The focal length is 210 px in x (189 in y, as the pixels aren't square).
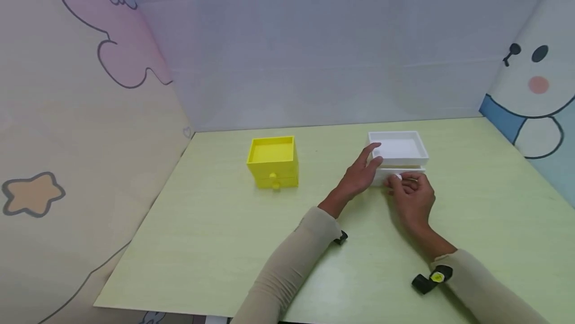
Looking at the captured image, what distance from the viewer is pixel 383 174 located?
517mm

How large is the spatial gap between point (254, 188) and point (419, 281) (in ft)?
1.386

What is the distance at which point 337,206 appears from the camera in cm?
41.9

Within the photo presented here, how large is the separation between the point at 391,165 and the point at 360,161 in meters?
0.064

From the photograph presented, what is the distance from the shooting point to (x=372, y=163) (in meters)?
0.451

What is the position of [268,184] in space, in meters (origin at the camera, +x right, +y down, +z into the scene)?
(-0.053, 0.066, 0.558)

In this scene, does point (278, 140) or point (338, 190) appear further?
point (278, 140)

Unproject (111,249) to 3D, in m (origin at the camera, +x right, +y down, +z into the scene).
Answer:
(-0.406, 0.221, 0.490)

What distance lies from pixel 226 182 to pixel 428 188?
0.501 meters

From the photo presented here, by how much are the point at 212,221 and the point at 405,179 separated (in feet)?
1.549

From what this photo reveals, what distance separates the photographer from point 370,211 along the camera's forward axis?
50.3cm

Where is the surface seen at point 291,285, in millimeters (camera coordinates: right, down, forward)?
(5, 234, 366)

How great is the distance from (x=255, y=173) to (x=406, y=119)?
507 mm

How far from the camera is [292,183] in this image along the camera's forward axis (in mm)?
575

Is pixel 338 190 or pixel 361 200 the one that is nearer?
pixel 338 190

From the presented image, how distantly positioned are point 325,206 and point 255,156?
213mm

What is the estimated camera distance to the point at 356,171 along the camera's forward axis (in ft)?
1.479

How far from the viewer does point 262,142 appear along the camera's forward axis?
0.551m

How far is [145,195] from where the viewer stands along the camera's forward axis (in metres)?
0.573

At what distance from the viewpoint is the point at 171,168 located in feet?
2.257
